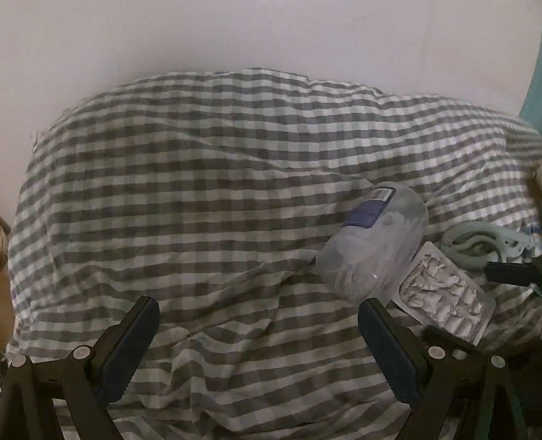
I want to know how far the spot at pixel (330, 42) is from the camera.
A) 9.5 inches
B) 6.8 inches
A)

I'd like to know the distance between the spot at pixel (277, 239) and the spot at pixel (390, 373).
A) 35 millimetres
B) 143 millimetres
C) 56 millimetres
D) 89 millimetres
B)

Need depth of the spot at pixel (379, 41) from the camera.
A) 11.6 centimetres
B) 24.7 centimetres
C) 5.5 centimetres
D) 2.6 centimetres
B)

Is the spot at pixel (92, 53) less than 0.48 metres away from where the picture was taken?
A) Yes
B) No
A)

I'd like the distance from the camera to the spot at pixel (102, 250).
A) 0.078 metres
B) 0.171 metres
B)

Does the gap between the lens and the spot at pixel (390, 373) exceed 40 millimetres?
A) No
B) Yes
B)

